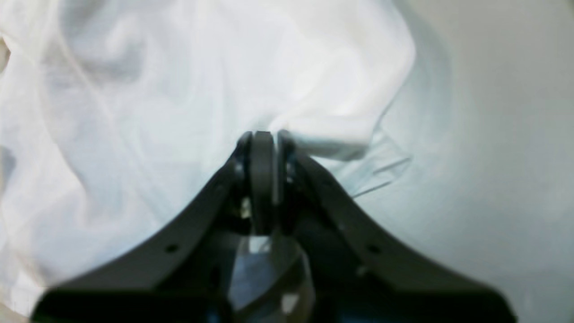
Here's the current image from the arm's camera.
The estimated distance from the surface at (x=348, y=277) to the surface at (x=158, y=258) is 4 cm.
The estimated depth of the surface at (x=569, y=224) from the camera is 11 cm.
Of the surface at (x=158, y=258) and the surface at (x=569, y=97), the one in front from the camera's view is the surface at (x=158, y=258).
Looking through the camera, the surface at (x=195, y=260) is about 6 cm away.
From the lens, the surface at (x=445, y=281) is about 5 cm away.
